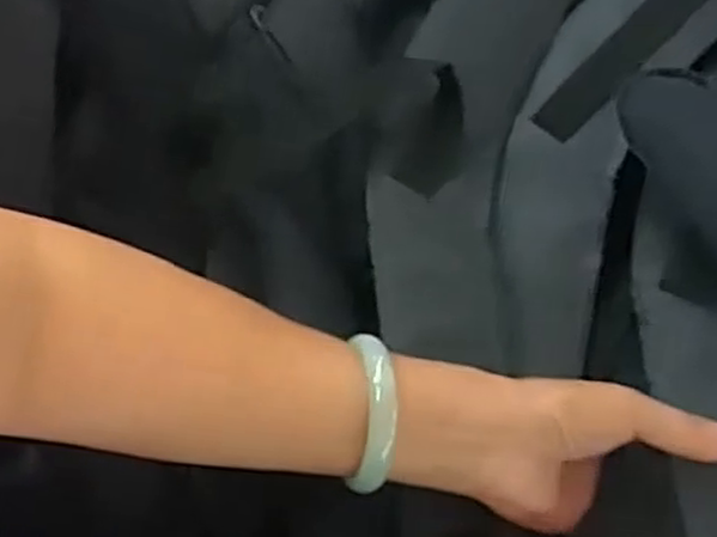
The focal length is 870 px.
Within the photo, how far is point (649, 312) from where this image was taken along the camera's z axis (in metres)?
0.481

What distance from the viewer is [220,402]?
35.6cm

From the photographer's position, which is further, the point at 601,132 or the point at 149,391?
the point at 601,132

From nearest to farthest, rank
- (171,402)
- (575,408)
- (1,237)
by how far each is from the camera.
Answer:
(1,237) → (171,402) → (575,408)

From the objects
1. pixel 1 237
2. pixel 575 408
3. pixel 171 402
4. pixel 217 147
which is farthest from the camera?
pixel 217 147

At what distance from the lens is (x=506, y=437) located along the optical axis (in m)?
0.402

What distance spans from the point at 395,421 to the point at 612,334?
15.5cm

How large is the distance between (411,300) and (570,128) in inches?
5.45

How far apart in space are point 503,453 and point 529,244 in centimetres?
15.1

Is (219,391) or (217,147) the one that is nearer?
(219,391)

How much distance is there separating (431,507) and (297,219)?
0.552 ft

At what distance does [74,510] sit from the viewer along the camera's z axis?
0.428m

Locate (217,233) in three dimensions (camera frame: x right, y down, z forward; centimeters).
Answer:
(-8.0, -1.9, 48.6)

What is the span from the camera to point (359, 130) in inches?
18.81

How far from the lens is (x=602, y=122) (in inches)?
20.21

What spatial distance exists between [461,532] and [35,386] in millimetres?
224

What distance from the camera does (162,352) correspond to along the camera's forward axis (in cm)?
34.4

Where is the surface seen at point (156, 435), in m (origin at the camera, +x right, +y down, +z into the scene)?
(-0.085, 0.070, 0.355)

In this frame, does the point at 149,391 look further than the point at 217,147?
No

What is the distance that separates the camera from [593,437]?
0.413 metres

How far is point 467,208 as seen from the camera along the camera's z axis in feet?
1.625

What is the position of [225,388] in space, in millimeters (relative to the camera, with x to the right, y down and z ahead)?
(-56, 50, 356)

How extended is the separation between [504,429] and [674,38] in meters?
0.272
